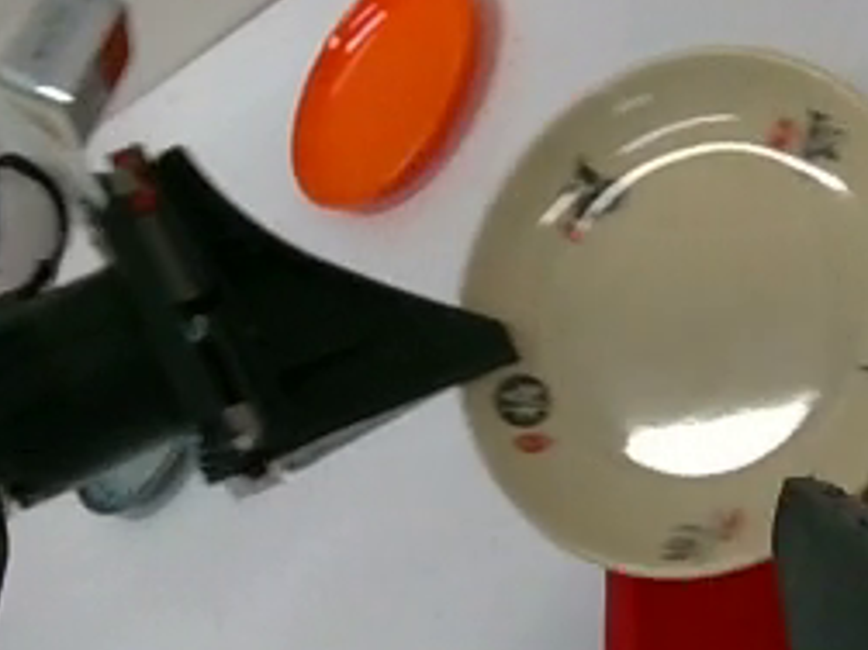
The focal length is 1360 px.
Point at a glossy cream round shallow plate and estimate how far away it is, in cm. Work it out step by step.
Pixel: (707, 309)
Endpoints: (705, 53), (705, 575)
Size in the image = 575 - 53 = 522 px
True size ≈ 14.5 cm
Distance = focal length · true size / size in the image = 1360 · 14.5 / 522 = 37.8 cm
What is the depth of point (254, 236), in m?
0.395
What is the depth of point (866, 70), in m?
0.517
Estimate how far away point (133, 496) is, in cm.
82.4
